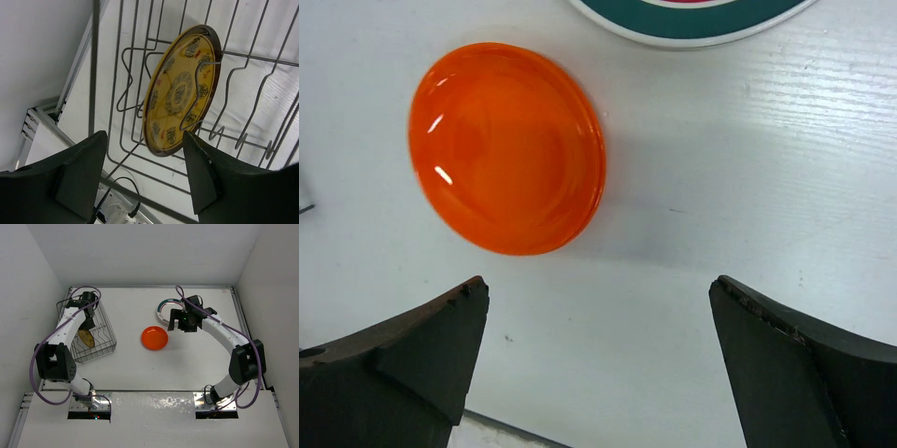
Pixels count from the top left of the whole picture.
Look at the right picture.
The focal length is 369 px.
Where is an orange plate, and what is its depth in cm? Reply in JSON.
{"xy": [507, 147], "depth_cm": 27.3}
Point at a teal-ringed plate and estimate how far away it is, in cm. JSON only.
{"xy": [691, 21], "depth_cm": 19.5}
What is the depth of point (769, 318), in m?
0.097
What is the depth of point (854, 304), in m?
0.241
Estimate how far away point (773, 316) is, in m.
0.097
